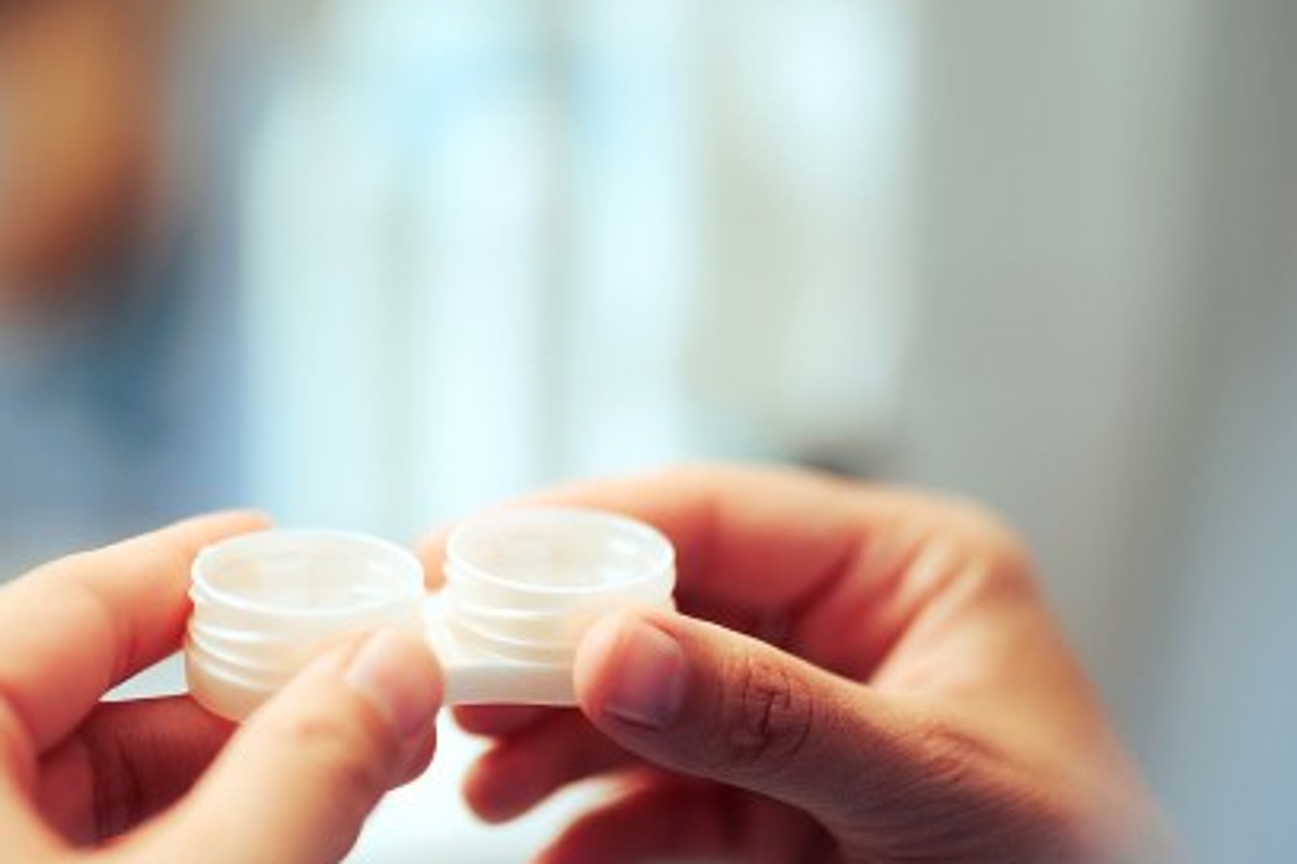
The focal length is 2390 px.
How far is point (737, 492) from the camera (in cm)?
34.3
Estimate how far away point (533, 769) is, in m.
0.344
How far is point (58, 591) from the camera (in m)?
0.277
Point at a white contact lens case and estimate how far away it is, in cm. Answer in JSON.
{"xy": [387, 591], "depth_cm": 28.3}
